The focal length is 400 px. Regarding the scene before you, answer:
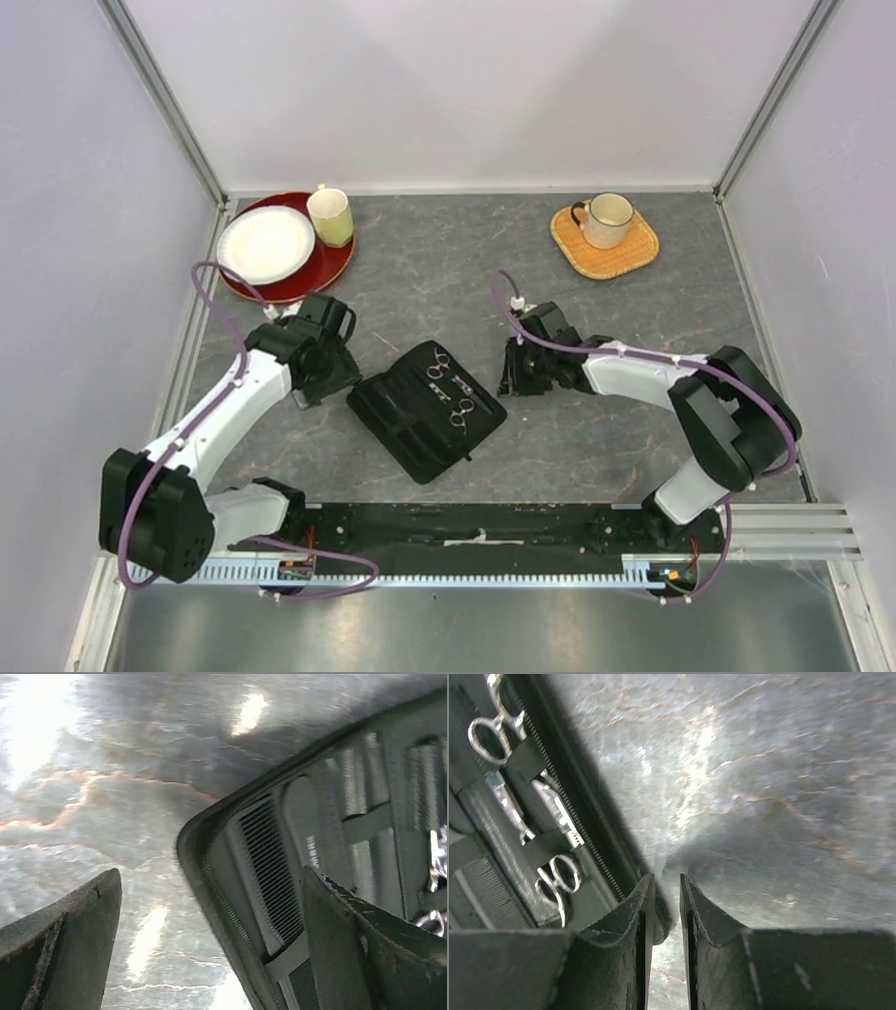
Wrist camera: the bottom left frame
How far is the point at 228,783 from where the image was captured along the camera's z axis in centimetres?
20.9

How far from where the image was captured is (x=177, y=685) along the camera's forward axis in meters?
0.180

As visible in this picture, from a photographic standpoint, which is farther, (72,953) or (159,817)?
(159,817)

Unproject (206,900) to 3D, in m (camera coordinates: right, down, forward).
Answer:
(-0.008, 0.027, 0.188)

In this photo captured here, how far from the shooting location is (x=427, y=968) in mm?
64

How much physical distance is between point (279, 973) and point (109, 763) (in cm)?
15.1

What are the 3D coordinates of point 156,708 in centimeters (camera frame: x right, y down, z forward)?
(-3.1, -6.2, 18.3)

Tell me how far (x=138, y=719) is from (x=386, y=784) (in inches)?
5.50

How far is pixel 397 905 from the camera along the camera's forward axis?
28.0 centimetres

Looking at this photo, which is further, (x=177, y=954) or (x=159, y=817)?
(x=177, y=954)

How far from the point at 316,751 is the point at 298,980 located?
0.137 meters

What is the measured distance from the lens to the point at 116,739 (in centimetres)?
18.8

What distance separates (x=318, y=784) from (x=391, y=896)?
0.115m

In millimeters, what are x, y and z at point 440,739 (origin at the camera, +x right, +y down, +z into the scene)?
(118, -56, 217)

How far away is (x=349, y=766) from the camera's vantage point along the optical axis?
0.696 feet

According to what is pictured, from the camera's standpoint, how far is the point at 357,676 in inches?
7.54

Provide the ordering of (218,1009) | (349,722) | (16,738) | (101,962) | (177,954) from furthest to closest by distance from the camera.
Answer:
(218,1009) → (177,954) → (349,722) → (16,738) → (101,962)

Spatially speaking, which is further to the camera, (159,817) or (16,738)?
(159,817)

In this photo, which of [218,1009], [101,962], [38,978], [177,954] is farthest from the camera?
[218,1009]

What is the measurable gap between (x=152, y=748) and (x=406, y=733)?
5.25 inches

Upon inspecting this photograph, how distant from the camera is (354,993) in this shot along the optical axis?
0.094 metres

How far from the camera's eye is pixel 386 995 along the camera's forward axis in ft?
0.251

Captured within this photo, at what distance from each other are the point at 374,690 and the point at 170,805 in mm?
118
